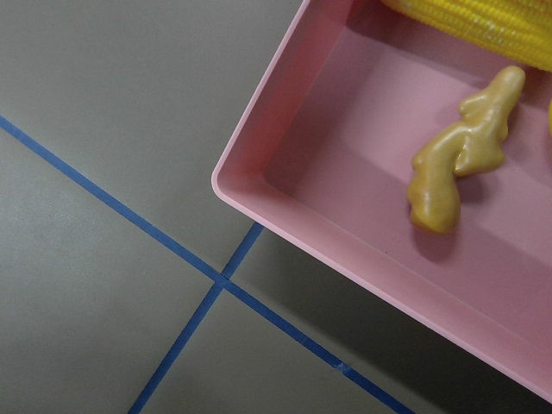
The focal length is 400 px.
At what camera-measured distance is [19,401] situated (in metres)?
0.43

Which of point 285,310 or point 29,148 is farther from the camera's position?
point 29,148

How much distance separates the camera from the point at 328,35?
0.31 m

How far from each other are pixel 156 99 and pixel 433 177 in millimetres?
249

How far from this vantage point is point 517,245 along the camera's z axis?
1.060 ft

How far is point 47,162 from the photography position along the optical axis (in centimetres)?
39.3

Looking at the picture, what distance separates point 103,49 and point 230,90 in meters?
0.13

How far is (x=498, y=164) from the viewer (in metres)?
0.30

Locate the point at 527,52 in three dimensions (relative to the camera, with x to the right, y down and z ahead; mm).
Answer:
(178, -112, 283)

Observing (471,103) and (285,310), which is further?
(285,310)

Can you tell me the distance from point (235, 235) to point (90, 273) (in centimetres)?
15.4

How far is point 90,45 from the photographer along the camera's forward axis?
1.222 feet

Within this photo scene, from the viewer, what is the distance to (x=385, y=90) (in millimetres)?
329

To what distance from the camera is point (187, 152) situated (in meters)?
0.37

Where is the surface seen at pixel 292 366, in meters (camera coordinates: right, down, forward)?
(0.015, 0.146, 0.371)

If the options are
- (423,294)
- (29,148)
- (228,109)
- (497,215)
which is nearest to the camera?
(423,294)

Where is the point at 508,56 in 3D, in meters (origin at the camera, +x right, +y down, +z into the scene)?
(0.171, -0.113, 0.294)

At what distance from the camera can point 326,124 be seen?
0.34 meters

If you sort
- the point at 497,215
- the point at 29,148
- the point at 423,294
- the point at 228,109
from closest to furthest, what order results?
1. the point at 423,294
2. the point at 497,215
3. the point at 228,109
4. the point at 29,148

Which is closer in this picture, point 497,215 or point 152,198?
point 497,215

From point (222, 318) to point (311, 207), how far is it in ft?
0.45

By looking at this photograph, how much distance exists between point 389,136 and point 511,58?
0.10 metres

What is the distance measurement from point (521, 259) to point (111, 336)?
0.38 metres
